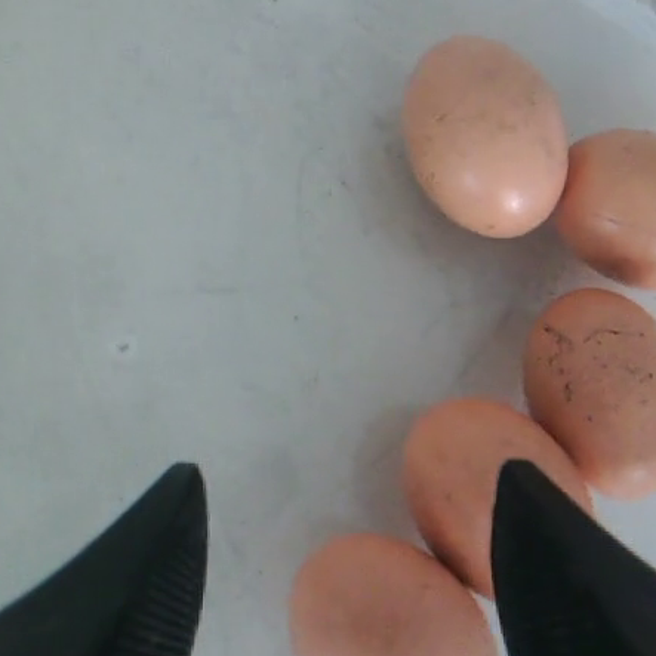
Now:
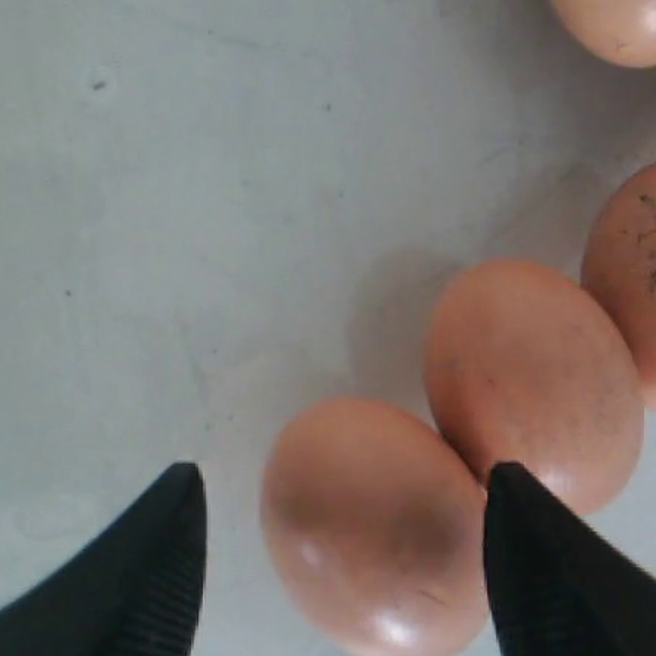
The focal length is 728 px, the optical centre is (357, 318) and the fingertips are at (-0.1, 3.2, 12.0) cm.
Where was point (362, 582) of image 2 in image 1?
out of view
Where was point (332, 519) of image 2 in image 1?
[346, 631]
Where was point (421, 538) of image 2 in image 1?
[422, 636]
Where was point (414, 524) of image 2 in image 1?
[414, 626]
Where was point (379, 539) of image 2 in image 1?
[388, 642]
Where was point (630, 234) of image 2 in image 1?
[543, 360]
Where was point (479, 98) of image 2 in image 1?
[410, 284]
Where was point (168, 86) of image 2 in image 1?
[173, 335]
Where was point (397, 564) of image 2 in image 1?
out of view
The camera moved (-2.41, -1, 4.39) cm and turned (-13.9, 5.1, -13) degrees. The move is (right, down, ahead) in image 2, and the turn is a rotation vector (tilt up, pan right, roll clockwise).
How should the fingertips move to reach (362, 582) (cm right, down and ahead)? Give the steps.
Same point in image 1: out of view, so can't triangulate
Depth by eye: about 12.5 cm
Right of the camera = (x - centre x) * depth / focal length = (362 - 357) * 12.5 / 728 = 0.1 cm
Down from the camera = (y - centre y) * depth / focal length = (582 - 318) * 12.5 / 728 = 4.5 cm
From the fingertips = (right, down, depth) - fingertips = (0.1, 4.5, 12.5) - (-0.1, 3.2, 12.0) = (0.2, 1.3, 0.5) cm
Between the fingers? maybe
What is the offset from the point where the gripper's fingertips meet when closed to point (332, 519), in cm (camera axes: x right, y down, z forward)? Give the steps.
Same point in image 1: (346, 631)
Lens distortion: small
Without the rotation = (346, 631) rotated by (13.9, -5.1, 13) degrees = (237, 424)
Shift in x = 237 - 332 = -95 px
Pixels from centre = 237 - 357 = -120 px
Depth = (focal length * move right - pixels from centre * move ahead) / shift = (728 * (-2.41) - (-120) * 4.39) / (-95) = (-1754.48 - (-526.8)) / (-95) = -1227.68 / (-95) = 12.9 cm
Right of the camera = (x - centre x) * depth / focal length = (332 - 357) * 12.9 / 728 = -0.4 cm
Down from the camera = (y - centre y) * depth / focal length = (519 - 318) * 12.9 / 728 = 3.6 cm
From the fingertips = (right, down, depth) - fingertips = (-0.4, 3.6, 12.9) - (-0.1, 3.2, 12.0) = (-0.3, 0.4, 0.9) cm
Between the fingers? maybe
